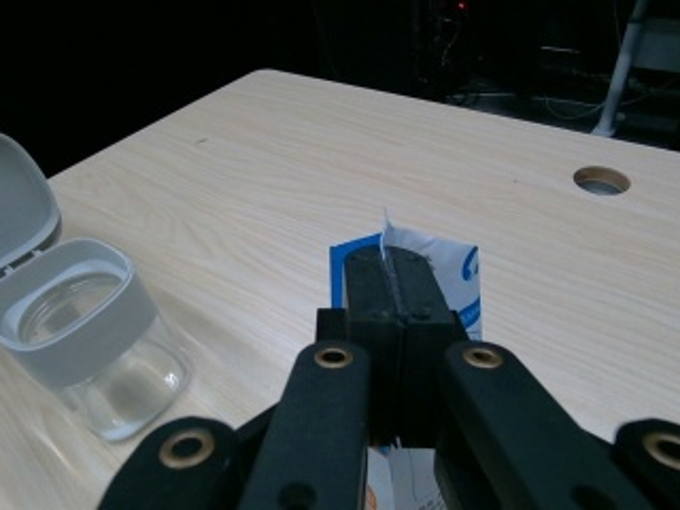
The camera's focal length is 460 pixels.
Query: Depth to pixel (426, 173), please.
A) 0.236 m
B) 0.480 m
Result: B) 0.480 m
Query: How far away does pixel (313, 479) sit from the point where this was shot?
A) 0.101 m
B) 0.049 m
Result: B) 0.049 m
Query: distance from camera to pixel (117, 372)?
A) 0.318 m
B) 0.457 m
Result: A) 0.318 m
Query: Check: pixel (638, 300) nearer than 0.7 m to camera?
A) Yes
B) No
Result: A) Yes
